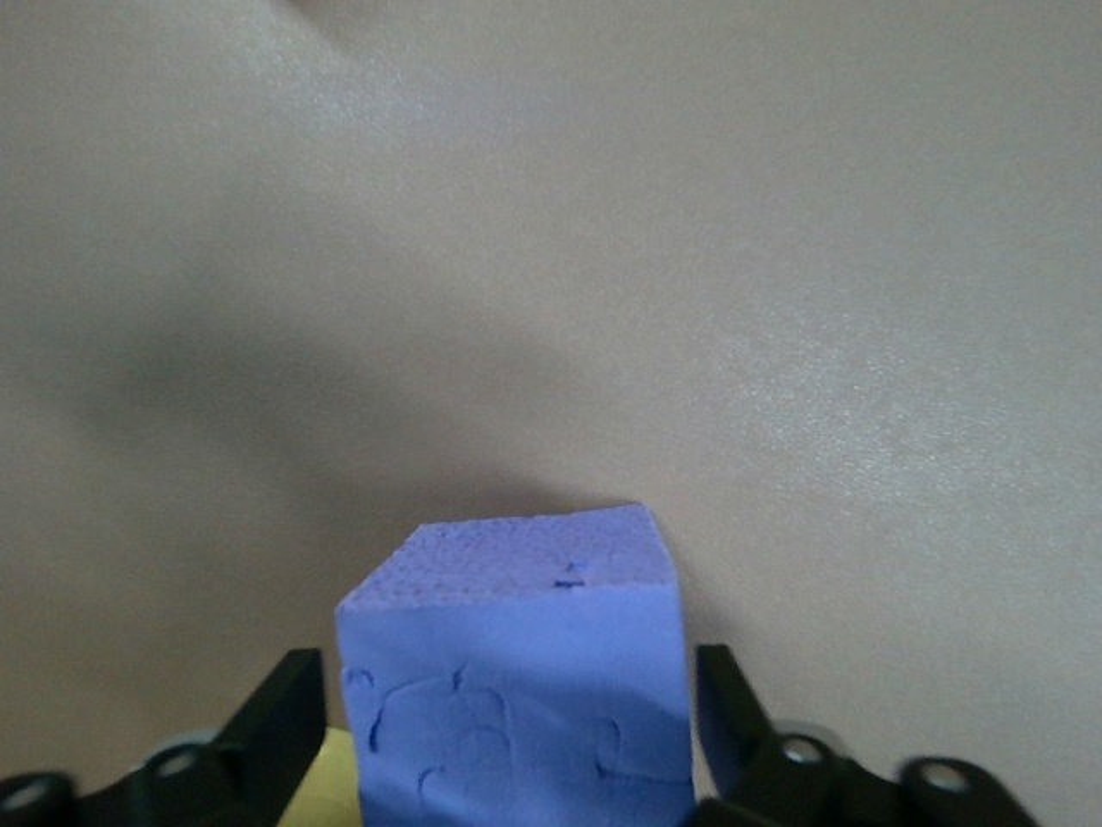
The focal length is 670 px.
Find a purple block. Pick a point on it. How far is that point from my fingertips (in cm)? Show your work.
Where the fingertips would meet: pixel (510, 659), depth ≈ 16.4 cm
Purple block: pixel (513, 684), depth ≈ 11.3 cm
Ahead = object depth - fingertip depth = 11.3 - 16.4 = -5.1 cm
Right of the fingertips ≈ 0.4 cm
Down from the fingertips ≈ -1.4 cm
Straight-line distance = √(ahead² + right² + down²) = √((-5.1)² + 0.4² + (-1.4)²) = 5.3 cm
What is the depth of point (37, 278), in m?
0.172
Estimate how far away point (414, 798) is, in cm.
11.4
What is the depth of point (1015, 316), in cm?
16.3
